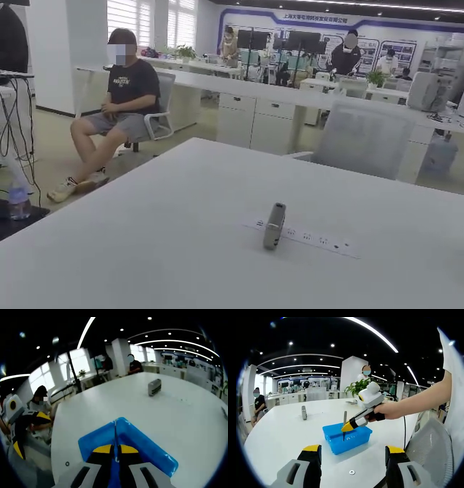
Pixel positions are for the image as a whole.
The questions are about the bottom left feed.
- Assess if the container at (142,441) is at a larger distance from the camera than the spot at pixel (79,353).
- nope
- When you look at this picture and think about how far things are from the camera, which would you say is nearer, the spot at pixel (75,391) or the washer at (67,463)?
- the washer at (67,463)
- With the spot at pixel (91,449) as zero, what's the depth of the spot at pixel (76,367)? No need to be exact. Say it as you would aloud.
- three hundred four centimetres
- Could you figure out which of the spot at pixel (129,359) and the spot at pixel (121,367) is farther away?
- the spot at pixel (121,367)
